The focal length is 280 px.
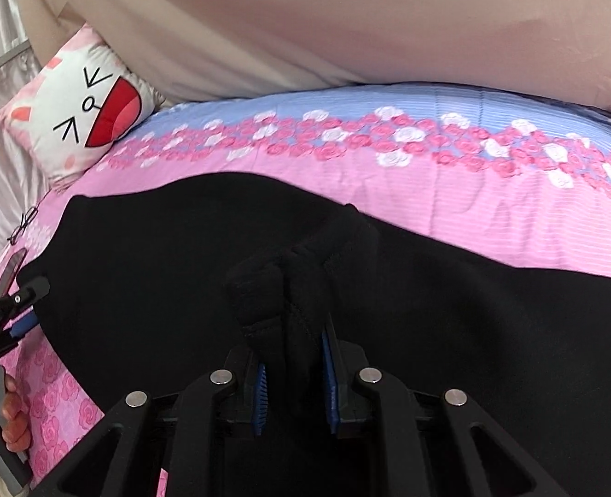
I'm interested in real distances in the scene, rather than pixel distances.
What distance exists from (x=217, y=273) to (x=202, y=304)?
0.03 meters

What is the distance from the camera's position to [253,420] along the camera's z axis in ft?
0.21

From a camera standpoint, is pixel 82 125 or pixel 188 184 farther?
pixel 82 125

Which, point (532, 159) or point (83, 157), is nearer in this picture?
point (532, 159)

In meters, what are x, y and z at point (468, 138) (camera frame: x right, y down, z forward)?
(0.189, -0.127, 0.272)

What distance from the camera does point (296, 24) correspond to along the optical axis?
29.8 cm

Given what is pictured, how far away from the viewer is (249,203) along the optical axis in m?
0.22

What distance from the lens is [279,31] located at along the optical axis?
12.58 inches

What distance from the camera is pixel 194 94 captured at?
52.6 cm

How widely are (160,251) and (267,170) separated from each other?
5.60 inches

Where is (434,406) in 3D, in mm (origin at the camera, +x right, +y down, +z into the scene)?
(38, 46, 67)

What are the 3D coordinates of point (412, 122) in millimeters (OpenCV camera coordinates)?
(134, -156, 312)

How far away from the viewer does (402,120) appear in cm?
32.0

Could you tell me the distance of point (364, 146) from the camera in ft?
0.97

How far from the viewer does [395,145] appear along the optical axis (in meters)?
0.29

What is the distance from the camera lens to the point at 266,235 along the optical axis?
20.3 cm

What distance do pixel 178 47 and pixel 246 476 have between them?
60.7cm

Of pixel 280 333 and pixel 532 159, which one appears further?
pixel 532 159

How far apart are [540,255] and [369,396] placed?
18.8 cm

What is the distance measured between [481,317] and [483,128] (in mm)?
267

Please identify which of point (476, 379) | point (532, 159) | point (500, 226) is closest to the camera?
point (476, 379)

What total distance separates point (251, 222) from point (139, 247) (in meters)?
0.13

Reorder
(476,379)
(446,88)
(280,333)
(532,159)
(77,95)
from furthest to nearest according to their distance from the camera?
(77,95), (446,88), (532,159), (476,379), (280,333)
